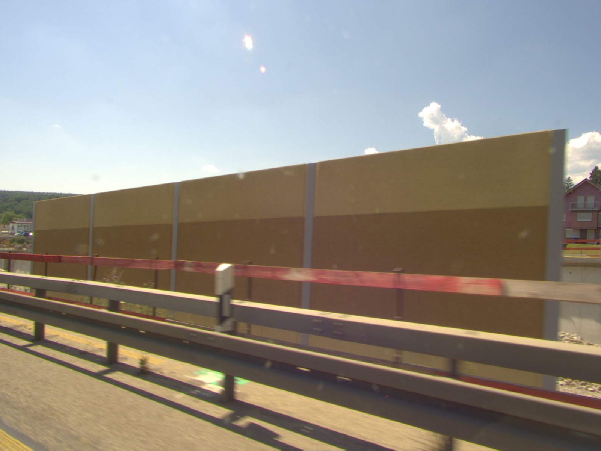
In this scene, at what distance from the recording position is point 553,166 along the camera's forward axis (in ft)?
19.6

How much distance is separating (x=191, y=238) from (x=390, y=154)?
6523 mm

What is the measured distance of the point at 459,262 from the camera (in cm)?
679

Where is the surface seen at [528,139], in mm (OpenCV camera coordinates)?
(3950, -1428, 6196)

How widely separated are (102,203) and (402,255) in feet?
38.3

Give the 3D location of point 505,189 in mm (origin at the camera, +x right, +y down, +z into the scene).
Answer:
(3658, -610, 6399)

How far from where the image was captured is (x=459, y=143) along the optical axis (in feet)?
22.5

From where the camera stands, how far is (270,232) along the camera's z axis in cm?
946

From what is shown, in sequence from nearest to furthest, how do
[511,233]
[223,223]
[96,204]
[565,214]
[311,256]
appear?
[565,214] → [511,233] → [311,256] → [223,223] → [96,204]

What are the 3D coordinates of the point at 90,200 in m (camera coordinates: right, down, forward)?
(-8.07, -0.92, 14.74)

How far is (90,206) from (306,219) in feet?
33.2

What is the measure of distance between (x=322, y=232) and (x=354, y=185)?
1.28 meters

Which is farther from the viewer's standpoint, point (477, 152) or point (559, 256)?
point (477, 152)

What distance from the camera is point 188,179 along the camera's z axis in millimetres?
11441

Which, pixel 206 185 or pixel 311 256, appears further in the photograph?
pixel 206 185

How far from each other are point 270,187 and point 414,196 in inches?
150

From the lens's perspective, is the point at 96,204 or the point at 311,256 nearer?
the point at 311,256

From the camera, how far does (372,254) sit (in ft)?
25.6

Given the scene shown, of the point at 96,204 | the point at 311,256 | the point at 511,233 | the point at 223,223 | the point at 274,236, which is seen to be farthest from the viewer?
the point at 96,204

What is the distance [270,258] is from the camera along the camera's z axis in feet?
31.0

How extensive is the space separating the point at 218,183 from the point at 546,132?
26.1 feet

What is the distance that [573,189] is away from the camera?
60.1 metres

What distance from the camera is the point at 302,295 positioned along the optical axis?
8840mm
